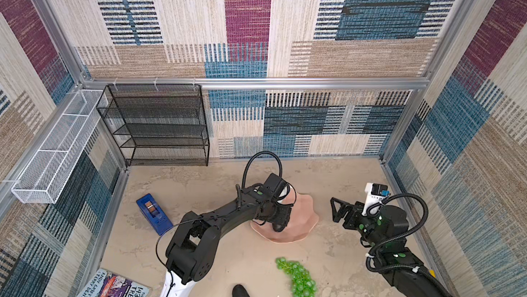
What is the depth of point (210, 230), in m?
0.574
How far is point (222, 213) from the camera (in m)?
0.634
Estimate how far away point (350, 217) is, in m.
0.742
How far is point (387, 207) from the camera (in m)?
0.664
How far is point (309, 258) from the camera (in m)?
0.939
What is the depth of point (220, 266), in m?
0.924
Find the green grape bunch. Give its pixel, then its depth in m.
(304, 289), 0.833 m
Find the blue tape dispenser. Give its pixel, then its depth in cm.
(147, 205), 99.3 cm
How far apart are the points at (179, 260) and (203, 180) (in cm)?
61.1
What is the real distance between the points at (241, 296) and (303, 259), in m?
0.255
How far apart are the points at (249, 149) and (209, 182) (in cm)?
24.3
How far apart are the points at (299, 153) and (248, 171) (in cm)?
46.7
